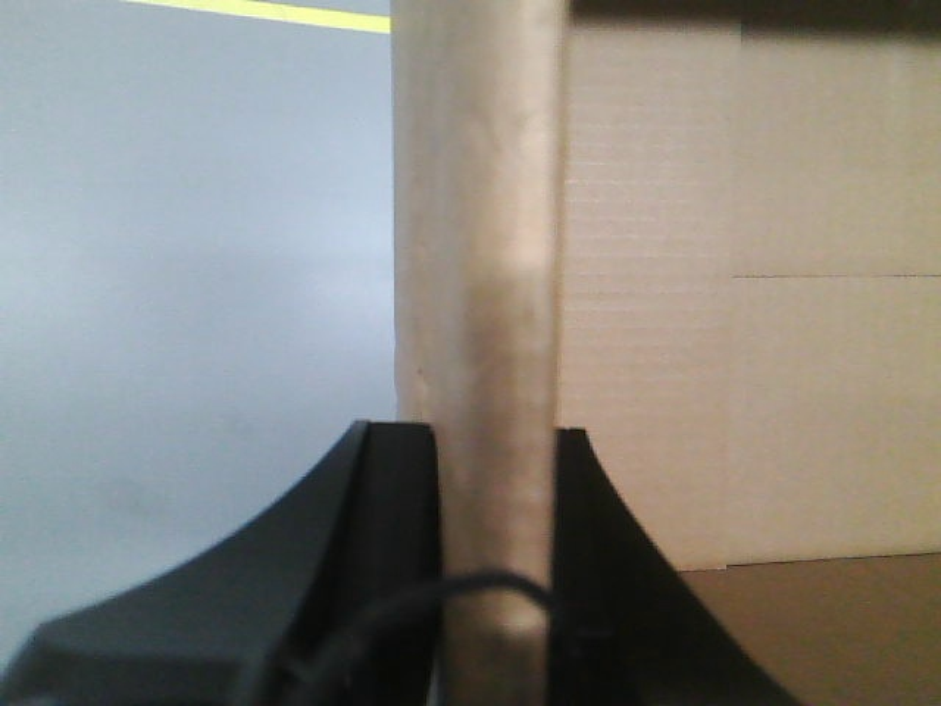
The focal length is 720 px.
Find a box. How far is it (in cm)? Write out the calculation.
Location: (735, 294)
Edge pixels: (749, 36), (749, 562)
Apparent size = 562 − 36 = 526 px
Real size ≈ 23.3 cm
Depth = focal length × real size ÷ apparent size = 720 × 23.3 ÷ 526 = 31.9 cm
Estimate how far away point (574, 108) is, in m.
0.30
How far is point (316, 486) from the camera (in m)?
0.10
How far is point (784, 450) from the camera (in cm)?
32.8
